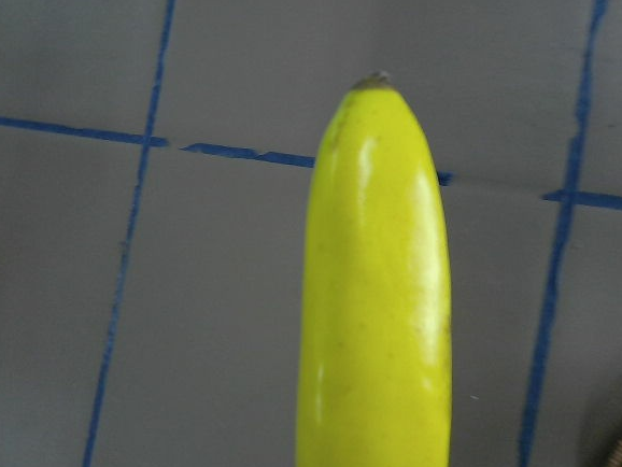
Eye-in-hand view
I'm trying to tell which is farther from the camera, pixel [398, 257] or pixel [458, 457]. Tell me briefly.
Pixel [458, 457] is farther.
distance from camera to pixel [236, 328]? No need to be exact. Tell me briefly.
Roughly 468 millimetres.
camera distance: pixel [518, 159] less than pixel [434, 232]? (Y/N)
N
Depth estimate for pixel [361, 443], please. No need to be exact. Tell me briefly.
About 112 millimetres from the camera.
What's the camera's distance to pixel [368, 399]? No need to be exact. Tell me briefly.
It's roughly 112 millimetres from the lens.
If you measured straight from pixel [434, 232] to pixel [236, 328] with a ruler, what would you get? No need to be exact. Tell me briefly.
I'd say 371 millimetres.
So how far is pixel [361, 443] from pixel [398, 257]? No need to be exact. Tell me briefly.
~43 millimetres
